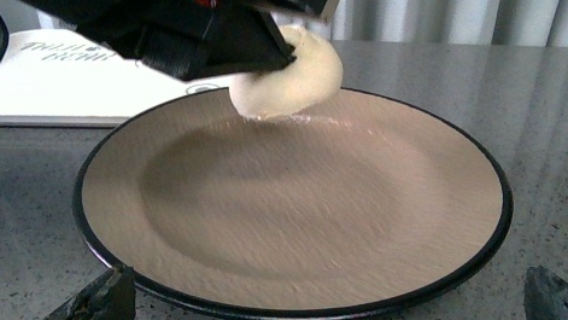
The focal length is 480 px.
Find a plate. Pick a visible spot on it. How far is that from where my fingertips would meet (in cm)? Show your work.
Where the fingertips would meet: at (317, 280), depth ≈ 10.0 cm
Plate: at (353, 208), depth ≈ 27.8 cm
Ahead = object depth − fingertip depth = 27.8 − 10.0 = 17.8 cm
Right of the fingertips ≈ 3.5 cm
Down from the fingertips ≈ -0.2 cm
Straight-line distance = √(ahead² + right² + down²) = √(17.8² + 3.5² + (-0.2)²) = 18.1 cm
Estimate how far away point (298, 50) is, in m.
0.248
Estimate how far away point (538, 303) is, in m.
0.094
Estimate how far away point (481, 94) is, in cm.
49.0
